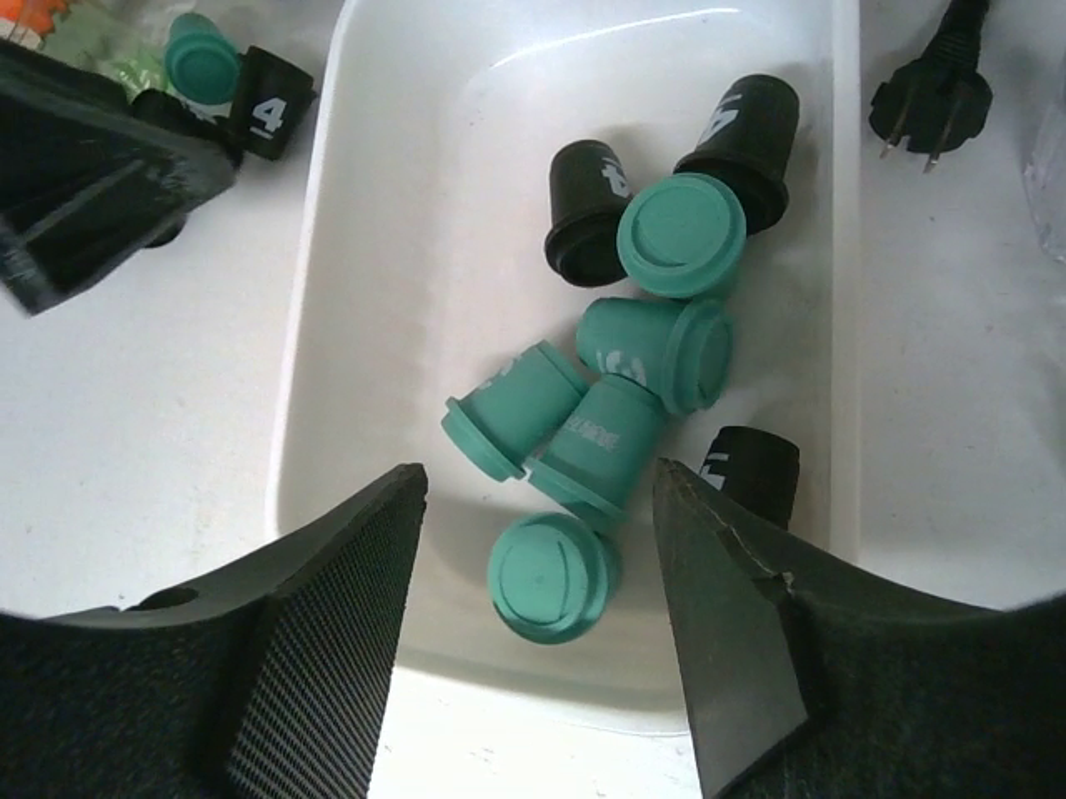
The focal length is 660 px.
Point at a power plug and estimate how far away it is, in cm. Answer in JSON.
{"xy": [931, 92], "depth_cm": 18.2}
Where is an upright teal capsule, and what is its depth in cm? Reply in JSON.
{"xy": [553, 575], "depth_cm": 17.8}
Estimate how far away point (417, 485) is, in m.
0.149
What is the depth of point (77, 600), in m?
0.319
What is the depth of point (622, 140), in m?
0.240
